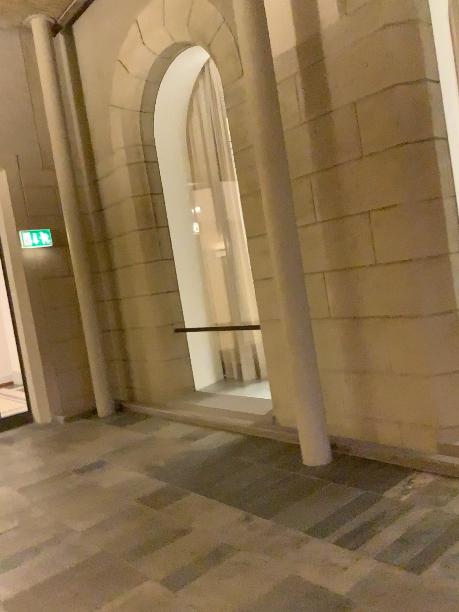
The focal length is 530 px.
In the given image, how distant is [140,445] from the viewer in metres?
4.90

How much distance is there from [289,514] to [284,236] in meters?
1.82

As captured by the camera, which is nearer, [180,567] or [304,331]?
[180,567]

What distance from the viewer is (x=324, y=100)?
13.0 feet

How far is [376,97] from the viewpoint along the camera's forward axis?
365cm

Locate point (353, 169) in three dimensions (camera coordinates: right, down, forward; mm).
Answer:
(913, -999, 3879)

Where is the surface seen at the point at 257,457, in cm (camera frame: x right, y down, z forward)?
(22, 119, 415)

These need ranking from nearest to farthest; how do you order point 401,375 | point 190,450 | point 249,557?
point 249,557, point 401,375, point 190,450

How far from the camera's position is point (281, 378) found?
15.6 feet

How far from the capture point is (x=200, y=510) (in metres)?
3.36

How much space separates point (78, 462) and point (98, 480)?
57 centimetres

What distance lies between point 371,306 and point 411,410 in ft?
2.64

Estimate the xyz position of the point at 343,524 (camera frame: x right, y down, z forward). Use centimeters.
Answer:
(62, 119, 290)

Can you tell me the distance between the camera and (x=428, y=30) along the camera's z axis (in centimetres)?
351

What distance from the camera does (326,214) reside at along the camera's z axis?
4.13m

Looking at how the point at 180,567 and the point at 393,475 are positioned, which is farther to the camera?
the point at 393,475

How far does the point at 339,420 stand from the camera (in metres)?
4.32

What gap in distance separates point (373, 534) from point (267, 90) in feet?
9.51

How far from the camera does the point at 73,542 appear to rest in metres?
3.21

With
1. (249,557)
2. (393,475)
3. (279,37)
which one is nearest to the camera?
(249,557)

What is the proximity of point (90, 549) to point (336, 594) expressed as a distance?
4.87ft

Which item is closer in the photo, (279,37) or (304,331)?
(304,331)

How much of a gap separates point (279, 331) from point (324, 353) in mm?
457
